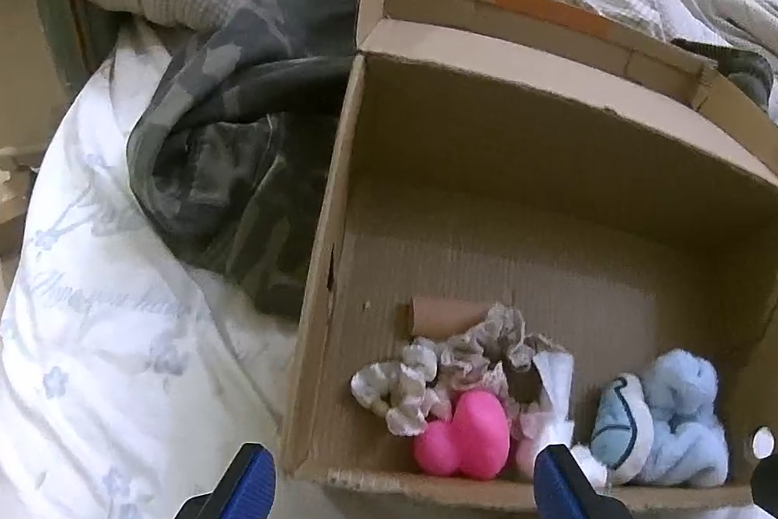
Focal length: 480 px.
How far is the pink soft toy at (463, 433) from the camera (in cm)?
23.4
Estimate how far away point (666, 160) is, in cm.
22.8
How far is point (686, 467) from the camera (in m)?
0.225
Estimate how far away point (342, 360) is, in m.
0.259
